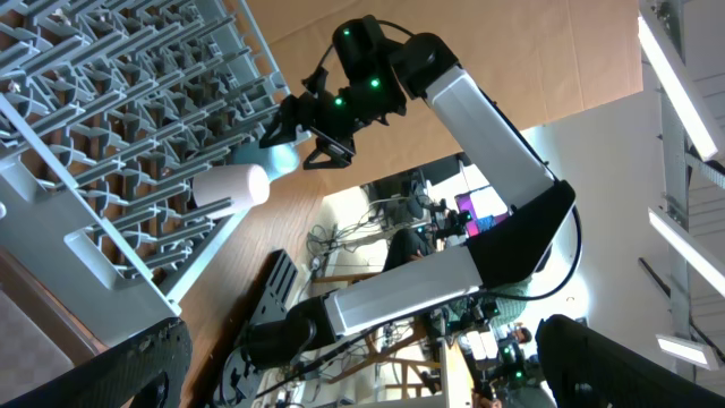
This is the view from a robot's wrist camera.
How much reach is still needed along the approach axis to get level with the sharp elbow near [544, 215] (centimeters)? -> approximately 27.3 centimeters
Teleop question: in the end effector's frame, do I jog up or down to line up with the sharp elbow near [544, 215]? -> down
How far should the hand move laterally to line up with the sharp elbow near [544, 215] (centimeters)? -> 19.0 centimeters right
